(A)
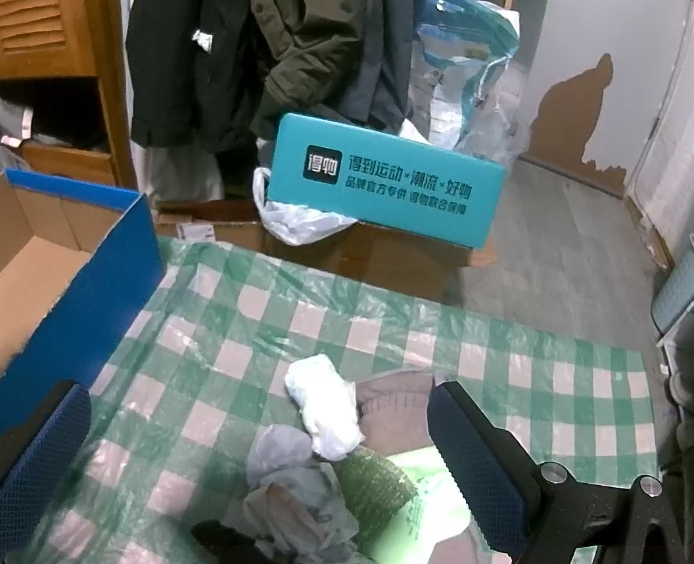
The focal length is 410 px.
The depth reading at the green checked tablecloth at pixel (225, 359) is 14.0 inches.
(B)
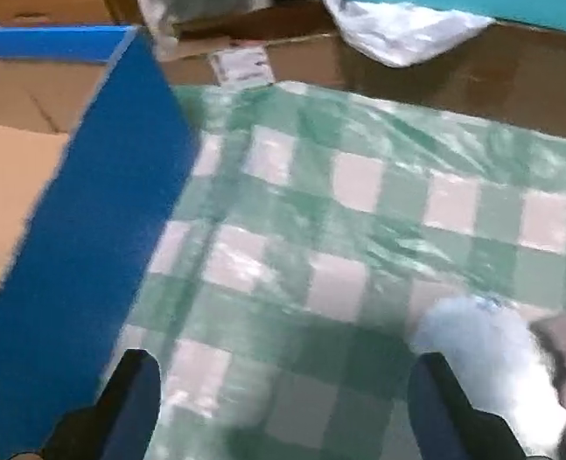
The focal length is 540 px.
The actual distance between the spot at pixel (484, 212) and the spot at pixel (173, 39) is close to 25.1 inches.
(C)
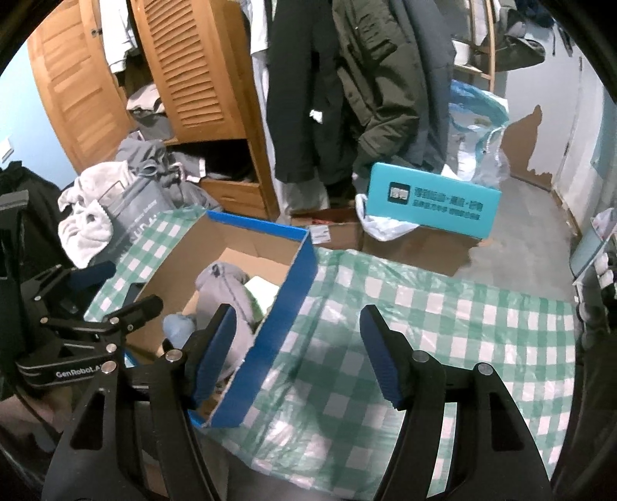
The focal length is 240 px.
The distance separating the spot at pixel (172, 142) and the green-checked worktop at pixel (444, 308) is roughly 46.0 inches.
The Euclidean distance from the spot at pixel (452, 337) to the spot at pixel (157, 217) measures 31.3 inches.
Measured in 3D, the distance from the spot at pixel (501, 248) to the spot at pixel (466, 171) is 25.0 inches.
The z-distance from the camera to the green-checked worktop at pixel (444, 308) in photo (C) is 13.6 inches.
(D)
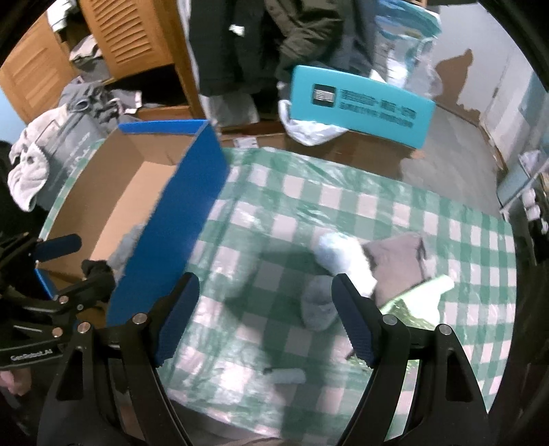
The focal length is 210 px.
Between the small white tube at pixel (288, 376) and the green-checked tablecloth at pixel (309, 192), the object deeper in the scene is the green-checked tablecloth.
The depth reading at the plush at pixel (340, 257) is 9.2 inches.
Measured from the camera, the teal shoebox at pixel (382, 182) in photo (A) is 22.5 inches away.
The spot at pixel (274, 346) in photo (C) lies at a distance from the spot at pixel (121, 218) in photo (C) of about 22.9 inches.
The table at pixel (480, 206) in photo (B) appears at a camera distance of 11.9 inches.
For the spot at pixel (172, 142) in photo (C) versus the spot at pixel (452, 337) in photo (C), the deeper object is the spot at pixel (172, 142) in photo (C).
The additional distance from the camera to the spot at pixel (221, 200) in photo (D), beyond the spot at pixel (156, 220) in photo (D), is 4.7 inches.
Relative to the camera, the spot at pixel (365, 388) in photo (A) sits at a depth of 12.7 inches.
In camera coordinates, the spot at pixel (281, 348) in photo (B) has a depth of 11.0 inches.
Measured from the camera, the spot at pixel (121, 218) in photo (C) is 21.7 inches away.
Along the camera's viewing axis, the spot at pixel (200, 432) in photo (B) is 10.2 inches out.
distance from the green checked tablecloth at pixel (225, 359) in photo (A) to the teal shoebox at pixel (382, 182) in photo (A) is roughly 13.6 inches
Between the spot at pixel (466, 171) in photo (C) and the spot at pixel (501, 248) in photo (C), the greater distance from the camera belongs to the spot at pixel (501, 248) in photo (C).
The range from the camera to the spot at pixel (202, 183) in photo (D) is 10.4 inches.
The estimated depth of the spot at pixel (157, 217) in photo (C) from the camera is 24.8 inches.
